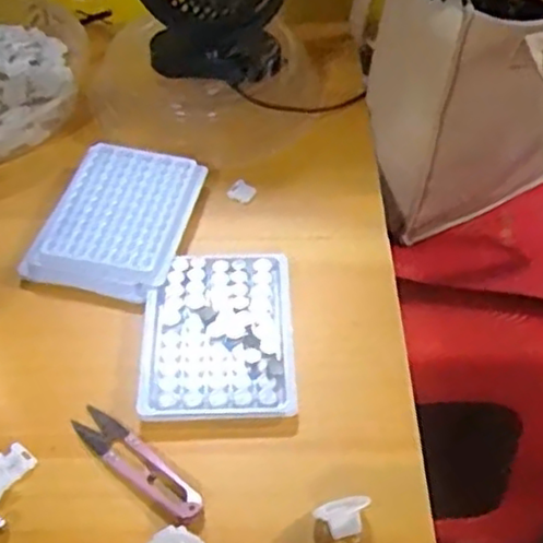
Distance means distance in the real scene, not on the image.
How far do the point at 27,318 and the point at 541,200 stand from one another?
0.464 m

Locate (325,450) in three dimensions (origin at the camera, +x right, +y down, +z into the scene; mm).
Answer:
(32, 109, 442)

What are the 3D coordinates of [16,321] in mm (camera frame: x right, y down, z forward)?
(-173, 35, 502)

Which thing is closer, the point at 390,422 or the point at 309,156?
the point at 390,422

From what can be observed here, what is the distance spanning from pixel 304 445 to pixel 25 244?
254 mm

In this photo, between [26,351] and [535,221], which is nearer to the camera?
[26,351]

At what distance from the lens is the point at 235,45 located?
60.6 centimetres

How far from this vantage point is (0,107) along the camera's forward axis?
0.651 m

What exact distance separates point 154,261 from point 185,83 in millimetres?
184

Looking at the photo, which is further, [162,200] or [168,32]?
[168,32]

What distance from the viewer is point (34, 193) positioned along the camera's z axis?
0.580m

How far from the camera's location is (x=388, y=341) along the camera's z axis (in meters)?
0.496

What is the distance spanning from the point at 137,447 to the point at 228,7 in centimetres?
35.3

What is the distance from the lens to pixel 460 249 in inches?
24.70

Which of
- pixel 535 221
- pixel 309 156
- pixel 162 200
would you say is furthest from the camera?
pixel 535 221

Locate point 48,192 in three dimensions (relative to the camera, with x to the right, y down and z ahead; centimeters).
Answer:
(-17.2, -6.0, 57.8)

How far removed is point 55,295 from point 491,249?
354mm

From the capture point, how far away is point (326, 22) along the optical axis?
0.722 metres

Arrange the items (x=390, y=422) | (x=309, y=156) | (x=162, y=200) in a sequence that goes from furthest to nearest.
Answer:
(x=309, y=156)
(x=162, y=200)
(x=390, y=422)

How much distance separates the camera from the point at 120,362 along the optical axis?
47.6cm

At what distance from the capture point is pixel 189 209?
0.556m

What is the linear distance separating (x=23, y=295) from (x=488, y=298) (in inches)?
14.14

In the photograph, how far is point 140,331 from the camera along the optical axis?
49.1cm
